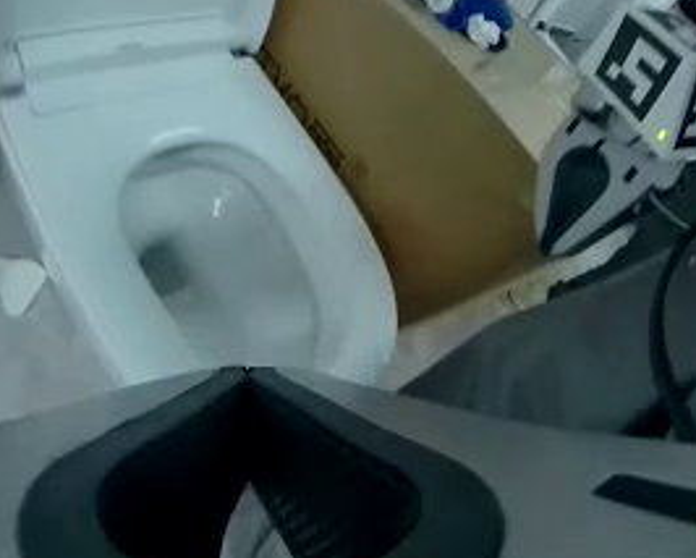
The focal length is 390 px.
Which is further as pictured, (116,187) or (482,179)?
(482,179)

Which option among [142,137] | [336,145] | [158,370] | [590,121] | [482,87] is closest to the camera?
[590,121]

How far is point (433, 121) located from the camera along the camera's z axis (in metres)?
0.47

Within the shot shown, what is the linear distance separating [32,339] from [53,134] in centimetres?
48.9

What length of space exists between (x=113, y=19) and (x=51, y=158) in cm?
20.6

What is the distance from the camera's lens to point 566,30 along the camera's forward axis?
1835 millimetres

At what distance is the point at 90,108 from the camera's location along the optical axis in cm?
36.1

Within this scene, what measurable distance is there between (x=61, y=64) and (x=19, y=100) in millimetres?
68

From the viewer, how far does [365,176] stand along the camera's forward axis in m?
0.56

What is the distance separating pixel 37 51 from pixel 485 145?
1.772 ft

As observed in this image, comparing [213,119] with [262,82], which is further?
[262,82]

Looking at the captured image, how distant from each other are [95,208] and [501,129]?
451 mm

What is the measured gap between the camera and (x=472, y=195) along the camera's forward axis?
48.2 cm

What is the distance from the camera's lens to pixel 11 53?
28.8 cm

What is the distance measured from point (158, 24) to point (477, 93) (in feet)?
1.37

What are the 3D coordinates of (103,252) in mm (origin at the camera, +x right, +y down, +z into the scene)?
(-237, -17, 341)

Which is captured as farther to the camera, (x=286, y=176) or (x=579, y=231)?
(x=286, y=176)

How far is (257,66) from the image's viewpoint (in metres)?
0.53

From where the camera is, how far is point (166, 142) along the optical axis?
40.9cm

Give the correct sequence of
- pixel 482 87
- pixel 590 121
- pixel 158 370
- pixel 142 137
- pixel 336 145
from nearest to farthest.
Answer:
pixel 590 121 → pixel 158 370 → pixel 142 137 → pixel 482 87 → pixel 336 145

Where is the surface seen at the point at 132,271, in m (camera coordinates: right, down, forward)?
(-0.209, 0.000, 0.353)

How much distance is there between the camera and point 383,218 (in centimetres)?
57.4

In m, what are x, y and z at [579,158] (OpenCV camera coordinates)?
(0.190, -0.086, 0.304)
